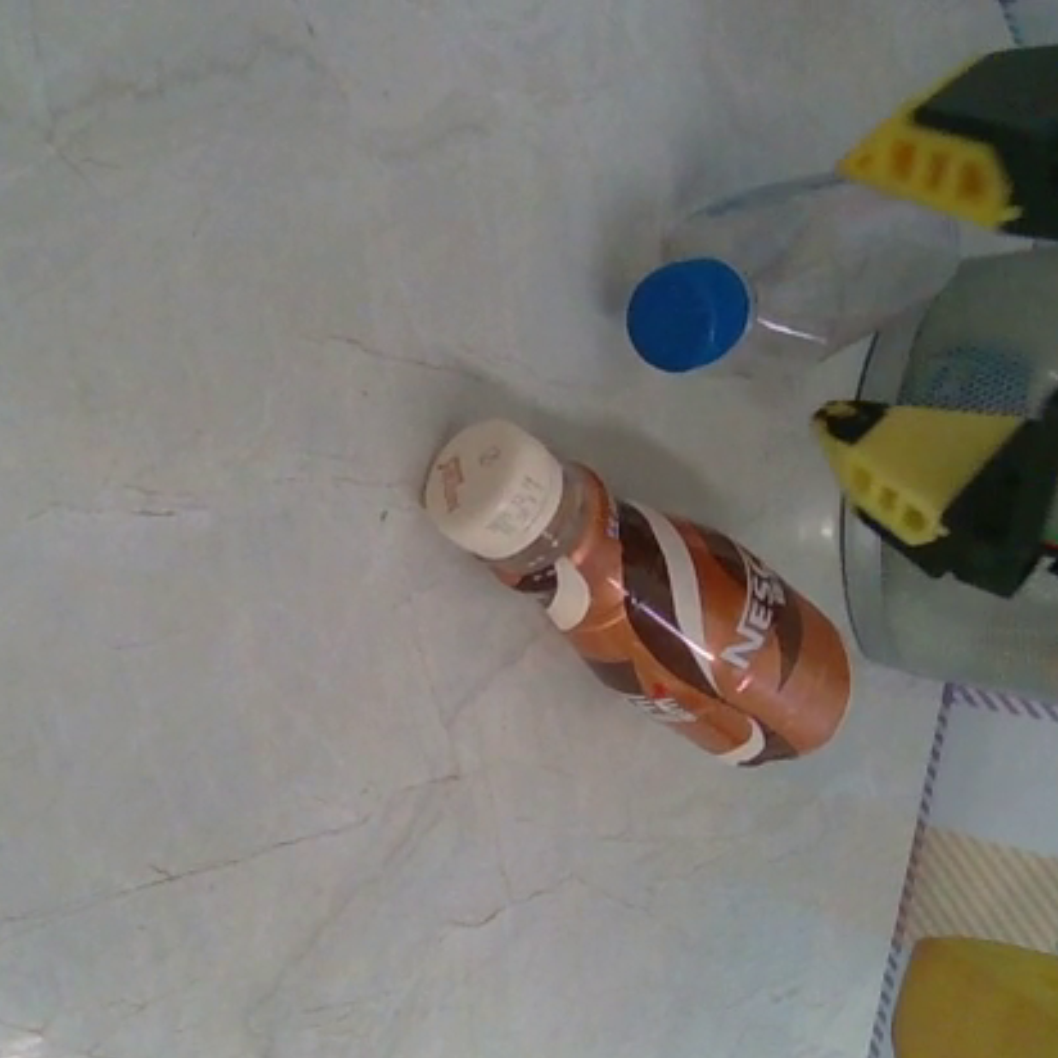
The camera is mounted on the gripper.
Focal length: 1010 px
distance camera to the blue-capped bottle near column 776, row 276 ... 11.6 in.
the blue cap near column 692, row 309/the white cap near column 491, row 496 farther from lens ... The blue cap.
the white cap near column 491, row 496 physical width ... 1.3 in.
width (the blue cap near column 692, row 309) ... 1.3 in.
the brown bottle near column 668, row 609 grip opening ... 1.9 in.
